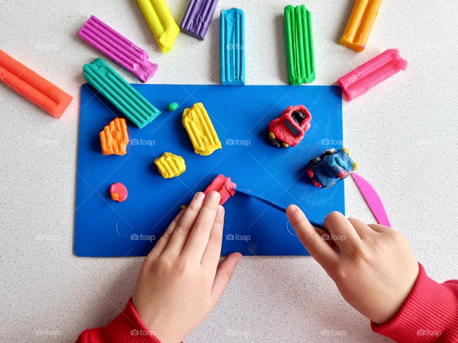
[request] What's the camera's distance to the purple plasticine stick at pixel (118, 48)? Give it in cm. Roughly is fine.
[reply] Roughly 50 centimetres.
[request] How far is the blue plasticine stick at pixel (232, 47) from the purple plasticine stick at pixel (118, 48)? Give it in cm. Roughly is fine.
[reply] Roughly 11 centimetres.
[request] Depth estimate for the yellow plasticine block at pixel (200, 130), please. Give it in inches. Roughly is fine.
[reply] Roughly 19 inches.
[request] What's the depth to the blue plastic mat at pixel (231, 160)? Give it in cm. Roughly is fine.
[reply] Roughly 50 centimetres.
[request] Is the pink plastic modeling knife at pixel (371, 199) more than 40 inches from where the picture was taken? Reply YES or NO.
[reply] NO.
